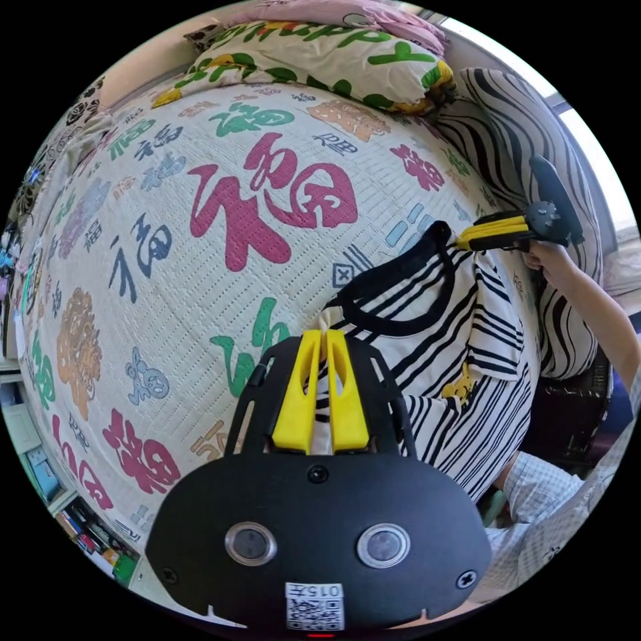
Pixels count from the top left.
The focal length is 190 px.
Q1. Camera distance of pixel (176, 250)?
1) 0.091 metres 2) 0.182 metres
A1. 2) 0.182 metres

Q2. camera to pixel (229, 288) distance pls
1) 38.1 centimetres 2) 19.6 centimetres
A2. 2) 19.6 centimetres

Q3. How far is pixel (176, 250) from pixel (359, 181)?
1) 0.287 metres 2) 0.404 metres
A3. 1) 0.287 metres

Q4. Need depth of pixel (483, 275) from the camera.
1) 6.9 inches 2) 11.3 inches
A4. 2) 11.3 inches

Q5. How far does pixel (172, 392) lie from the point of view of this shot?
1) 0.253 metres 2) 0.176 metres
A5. 2) 0.176 metres

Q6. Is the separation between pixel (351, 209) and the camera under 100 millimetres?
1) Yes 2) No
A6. 2) No

